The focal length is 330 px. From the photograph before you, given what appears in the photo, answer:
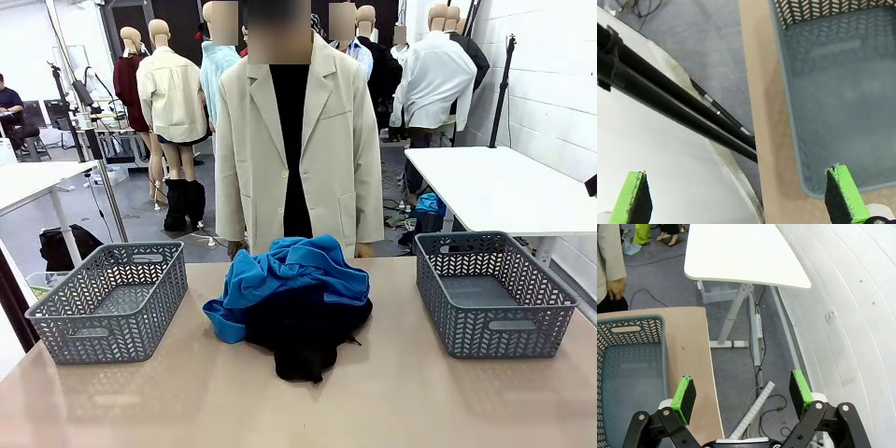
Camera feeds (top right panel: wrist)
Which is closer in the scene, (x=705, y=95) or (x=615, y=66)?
(x=615, y=66)

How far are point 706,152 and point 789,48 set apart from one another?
714mm

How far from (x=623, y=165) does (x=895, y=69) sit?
1.876ft

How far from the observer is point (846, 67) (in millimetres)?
502

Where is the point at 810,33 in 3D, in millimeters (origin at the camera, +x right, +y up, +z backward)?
(107, 131, -532)

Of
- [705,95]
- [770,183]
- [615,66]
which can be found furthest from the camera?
[705,95]

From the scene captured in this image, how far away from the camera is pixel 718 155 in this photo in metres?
1.26

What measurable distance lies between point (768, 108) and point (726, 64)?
1.08 meters

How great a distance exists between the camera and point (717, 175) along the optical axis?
1125mm

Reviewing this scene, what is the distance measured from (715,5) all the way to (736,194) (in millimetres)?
997

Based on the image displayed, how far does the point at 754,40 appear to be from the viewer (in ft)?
1.83

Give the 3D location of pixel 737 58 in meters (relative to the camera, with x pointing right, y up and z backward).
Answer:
(-0.044, 0.258, -1.566)

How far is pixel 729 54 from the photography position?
158.3 centimetres

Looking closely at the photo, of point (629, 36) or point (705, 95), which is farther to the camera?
point (705, 95)

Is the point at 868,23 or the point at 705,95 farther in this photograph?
the point at 705,95

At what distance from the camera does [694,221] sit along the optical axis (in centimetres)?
79.3

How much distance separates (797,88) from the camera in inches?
20.18

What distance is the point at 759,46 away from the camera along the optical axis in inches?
21.75

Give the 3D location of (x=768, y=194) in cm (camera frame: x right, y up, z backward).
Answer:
(3.2, -12.6, -48.8)

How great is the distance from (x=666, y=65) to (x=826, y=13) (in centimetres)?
120.0

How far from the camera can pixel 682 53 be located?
1.65m

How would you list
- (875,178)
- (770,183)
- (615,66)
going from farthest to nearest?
(770,183), (875,178), (615,66)

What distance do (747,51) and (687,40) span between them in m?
1.18
